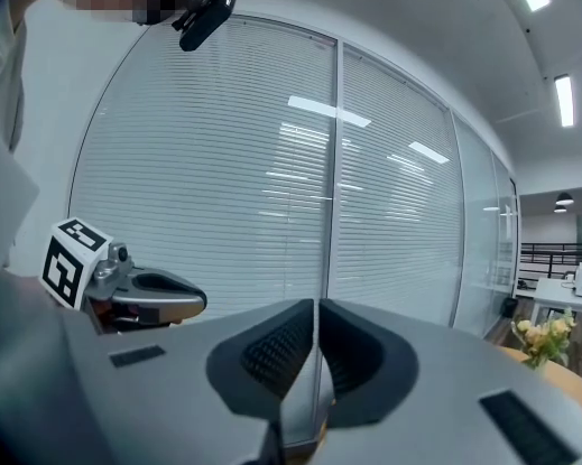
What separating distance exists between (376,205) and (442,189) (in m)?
0.596

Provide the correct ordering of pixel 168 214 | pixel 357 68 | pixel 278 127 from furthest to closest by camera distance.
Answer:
pixel 357 68, pixel 278 127, pixel 168 214

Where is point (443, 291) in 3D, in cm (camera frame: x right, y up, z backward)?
(99.2, -42.7, -83.8)

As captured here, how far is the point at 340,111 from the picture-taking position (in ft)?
2.024

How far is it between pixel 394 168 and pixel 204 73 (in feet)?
3.188

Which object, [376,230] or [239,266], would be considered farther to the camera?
[376,230]

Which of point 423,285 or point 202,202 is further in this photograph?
point 423,285

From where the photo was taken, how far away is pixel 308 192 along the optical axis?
62.6 cm

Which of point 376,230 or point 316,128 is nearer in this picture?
point 316,128

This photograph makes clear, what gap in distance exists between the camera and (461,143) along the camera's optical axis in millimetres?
850

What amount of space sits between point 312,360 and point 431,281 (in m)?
0.799

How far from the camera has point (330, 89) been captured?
61.7 cm

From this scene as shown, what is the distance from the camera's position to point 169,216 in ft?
1.715

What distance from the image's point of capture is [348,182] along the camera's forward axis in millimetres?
651

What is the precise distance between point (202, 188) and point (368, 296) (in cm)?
80.3

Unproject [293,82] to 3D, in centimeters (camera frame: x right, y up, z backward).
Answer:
(-1.0, 65.4, -57.9)

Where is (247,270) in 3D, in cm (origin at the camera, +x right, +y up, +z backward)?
(-15.5, -13.5, -59.3)

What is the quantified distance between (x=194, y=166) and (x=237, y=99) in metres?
0.312

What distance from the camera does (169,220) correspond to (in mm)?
523

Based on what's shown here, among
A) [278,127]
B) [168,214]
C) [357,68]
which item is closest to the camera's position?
[168,214]

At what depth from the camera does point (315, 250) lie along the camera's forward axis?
64.5 cm

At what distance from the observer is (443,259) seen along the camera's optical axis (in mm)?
819

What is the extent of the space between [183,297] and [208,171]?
49.4cm
